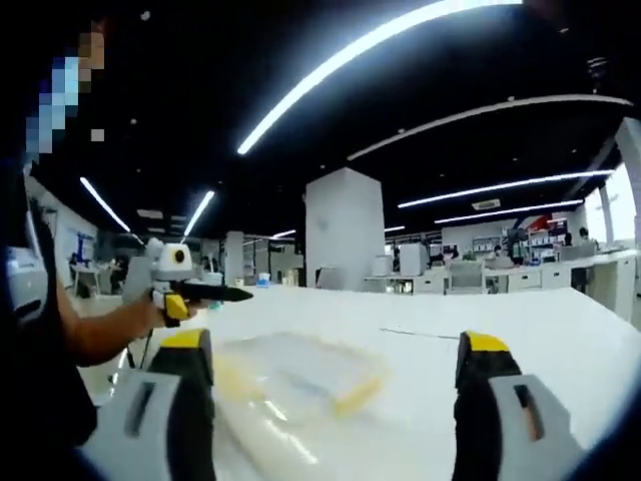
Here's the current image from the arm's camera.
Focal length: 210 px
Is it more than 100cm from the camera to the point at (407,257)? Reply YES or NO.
YES

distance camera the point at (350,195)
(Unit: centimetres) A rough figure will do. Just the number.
339

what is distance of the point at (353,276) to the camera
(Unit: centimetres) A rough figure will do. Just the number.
320

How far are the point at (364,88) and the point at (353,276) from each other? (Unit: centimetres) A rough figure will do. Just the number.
258

